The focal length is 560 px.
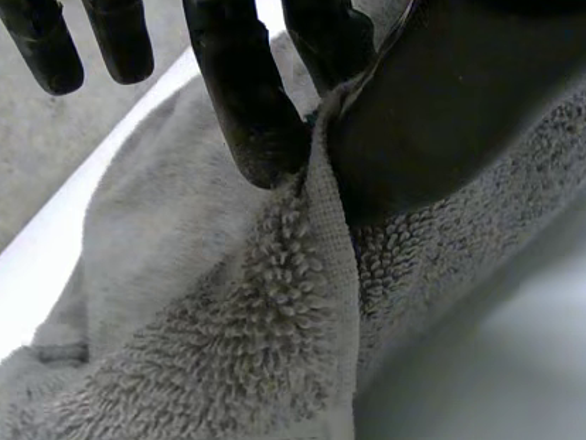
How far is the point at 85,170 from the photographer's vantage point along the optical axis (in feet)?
2.227

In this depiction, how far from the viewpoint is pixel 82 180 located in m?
0.654

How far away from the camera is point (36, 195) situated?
677 millimetres

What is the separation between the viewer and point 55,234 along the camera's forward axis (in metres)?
0.559

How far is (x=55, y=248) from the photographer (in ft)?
1.715

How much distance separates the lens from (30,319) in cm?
43.2
